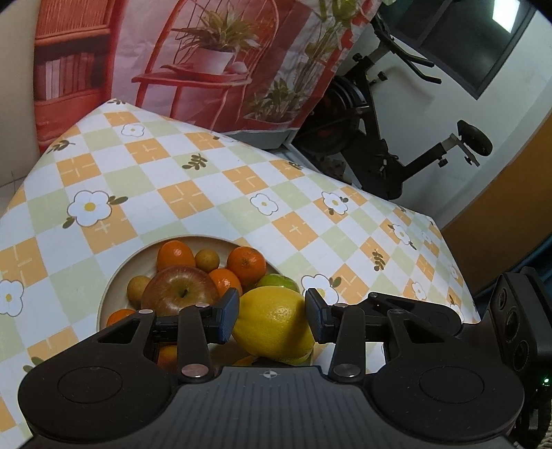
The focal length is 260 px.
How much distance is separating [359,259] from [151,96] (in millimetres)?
701

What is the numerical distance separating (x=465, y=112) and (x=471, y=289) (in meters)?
0.95

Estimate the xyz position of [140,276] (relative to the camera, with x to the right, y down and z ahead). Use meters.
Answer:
(-0.115, 0.037, 0.205)

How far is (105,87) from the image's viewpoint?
0.48 metres

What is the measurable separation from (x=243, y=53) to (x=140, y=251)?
78.5 cm

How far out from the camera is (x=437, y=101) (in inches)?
42.96

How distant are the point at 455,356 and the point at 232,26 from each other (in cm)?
85.5

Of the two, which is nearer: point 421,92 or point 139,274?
point 139,274

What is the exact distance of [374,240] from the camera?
0.44 m

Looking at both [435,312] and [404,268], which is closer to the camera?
[435,312]

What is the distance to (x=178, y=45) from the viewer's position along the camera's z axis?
533 millimetres

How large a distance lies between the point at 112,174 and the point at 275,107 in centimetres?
94.8

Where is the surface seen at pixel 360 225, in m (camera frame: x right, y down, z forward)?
(0.166, -0.017, 0.457)

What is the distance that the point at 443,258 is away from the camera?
54.6 cm

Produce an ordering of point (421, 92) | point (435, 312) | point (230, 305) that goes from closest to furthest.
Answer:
point (230, 305) < point (435, 312) < point (421, 92)

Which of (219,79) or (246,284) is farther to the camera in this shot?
(219,79)

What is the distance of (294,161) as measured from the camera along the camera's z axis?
4.703ft

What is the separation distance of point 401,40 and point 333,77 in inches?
25.05

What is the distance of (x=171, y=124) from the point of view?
40.6cm

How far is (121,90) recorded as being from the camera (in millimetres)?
524

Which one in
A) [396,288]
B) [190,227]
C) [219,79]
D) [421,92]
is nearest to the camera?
[190,227]

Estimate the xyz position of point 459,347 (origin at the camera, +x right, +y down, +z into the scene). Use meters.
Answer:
(0.059, 0.036, 0.059)

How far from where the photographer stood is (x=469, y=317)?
44.0 centimetres
